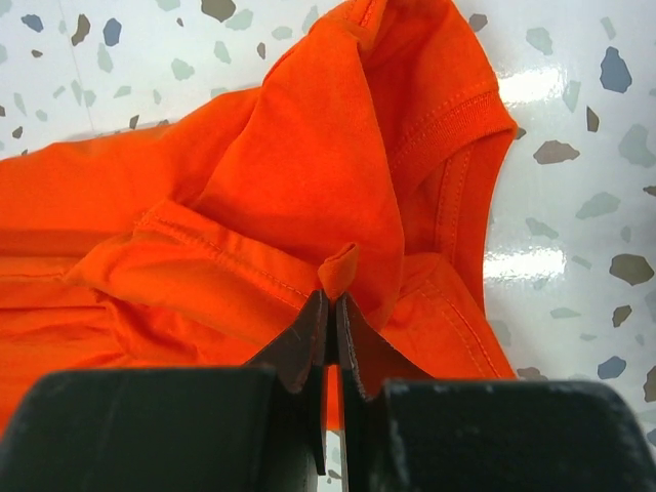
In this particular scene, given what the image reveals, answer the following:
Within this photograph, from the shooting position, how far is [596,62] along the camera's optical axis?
0.192m

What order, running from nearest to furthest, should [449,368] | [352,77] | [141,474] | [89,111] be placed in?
[141,474]
[352,77]
[449,368]
[89,111]

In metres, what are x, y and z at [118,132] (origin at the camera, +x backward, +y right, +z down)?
(-0.255, -0.139, -0.076)

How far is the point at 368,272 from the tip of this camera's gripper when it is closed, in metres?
0.029

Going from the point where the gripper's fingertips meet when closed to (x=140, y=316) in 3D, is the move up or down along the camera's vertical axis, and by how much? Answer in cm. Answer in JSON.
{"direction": "down", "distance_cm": 2.3}

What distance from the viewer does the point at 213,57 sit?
0.231m

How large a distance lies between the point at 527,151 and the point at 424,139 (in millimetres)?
55

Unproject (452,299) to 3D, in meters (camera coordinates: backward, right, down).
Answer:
(-0.217, 0.063, 0.026)

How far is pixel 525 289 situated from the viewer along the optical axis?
0.734 ft

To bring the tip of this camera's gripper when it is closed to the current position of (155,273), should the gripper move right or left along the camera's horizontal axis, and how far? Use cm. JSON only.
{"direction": "left", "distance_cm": 8.8}

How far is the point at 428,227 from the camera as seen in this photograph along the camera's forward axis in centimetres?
22.4

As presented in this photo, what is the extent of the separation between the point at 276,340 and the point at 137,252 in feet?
0.440

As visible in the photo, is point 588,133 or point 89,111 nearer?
point 588,133

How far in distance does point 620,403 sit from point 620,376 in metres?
0.240

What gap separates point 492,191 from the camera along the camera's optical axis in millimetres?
212

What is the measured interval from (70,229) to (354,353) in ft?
0.819

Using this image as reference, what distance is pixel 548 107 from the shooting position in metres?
0.201

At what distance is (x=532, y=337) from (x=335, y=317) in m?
0.151

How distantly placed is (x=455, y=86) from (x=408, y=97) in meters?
0.024

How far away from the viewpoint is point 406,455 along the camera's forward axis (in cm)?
3.0

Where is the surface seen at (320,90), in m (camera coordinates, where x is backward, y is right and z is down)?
(-0.163, -0.006, -0.066)

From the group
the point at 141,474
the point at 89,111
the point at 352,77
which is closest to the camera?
the point at 141,474

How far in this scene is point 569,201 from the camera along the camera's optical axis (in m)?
0.209

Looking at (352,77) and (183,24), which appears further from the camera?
(183,24)

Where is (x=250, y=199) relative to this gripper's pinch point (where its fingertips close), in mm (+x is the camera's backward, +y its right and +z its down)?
(-37, -38, -42)

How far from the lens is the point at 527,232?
0.217 metres

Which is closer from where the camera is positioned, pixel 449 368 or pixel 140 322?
pixel 449 368
